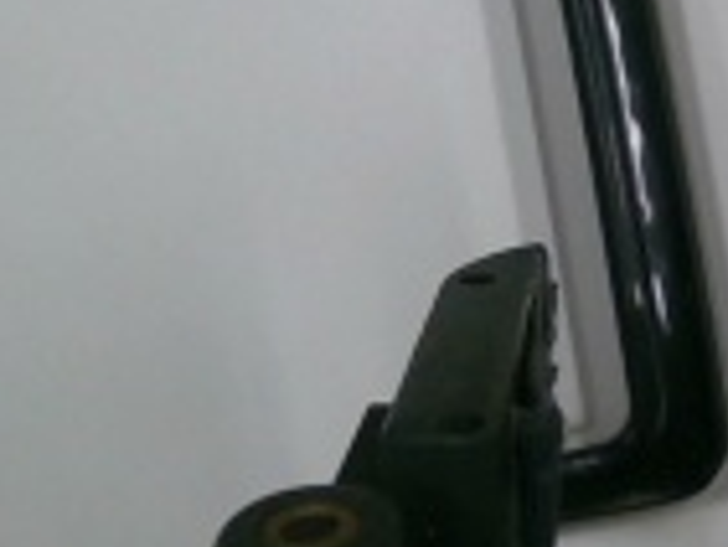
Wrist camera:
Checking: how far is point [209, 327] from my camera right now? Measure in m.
0.177

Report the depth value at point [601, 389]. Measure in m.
0.170

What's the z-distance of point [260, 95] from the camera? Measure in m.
0.179

